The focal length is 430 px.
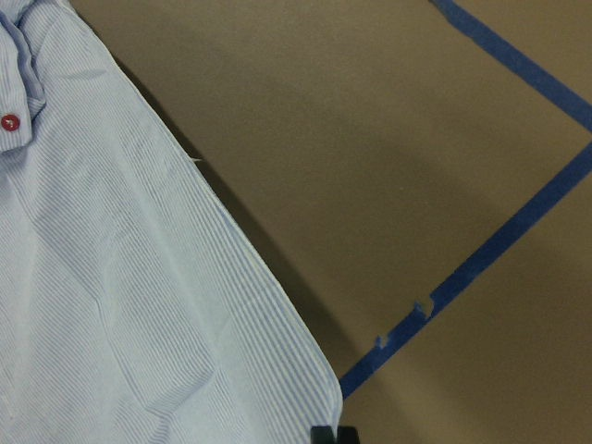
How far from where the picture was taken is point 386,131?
24.1 centimetres

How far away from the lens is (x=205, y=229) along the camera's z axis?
0.22m

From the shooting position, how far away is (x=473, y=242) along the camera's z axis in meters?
0.22

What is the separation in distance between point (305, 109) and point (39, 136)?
207 mm

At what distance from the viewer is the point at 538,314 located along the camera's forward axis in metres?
0.21

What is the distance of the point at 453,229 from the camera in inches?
8.95

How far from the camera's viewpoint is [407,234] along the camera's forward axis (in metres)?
0.23

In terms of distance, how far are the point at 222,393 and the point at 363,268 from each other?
10.0cm

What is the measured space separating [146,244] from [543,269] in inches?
8.94

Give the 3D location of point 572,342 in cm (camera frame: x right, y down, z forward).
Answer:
(13.4, 6.0, 20.8)

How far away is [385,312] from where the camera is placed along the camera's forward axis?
237 mm

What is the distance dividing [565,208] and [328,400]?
0.15 metres

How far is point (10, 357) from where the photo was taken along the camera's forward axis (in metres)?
0.32

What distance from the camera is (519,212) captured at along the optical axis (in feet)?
0.71

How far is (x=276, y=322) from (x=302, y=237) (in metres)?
0.08

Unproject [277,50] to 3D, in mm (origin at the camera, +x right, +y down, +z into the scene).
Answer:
(-12, -105, 265)

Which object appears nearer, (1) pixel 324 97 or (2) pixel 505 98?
(2) pixel 505 98

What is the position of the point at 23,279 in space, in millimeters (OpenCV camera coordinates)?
(-204, 44, 318)

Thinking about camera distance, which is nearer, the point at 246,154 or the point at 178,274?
the point at 178,274

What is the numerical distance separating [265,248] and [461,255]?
0.11 meters

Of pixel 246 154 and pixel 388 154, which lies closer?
pixel 388 154
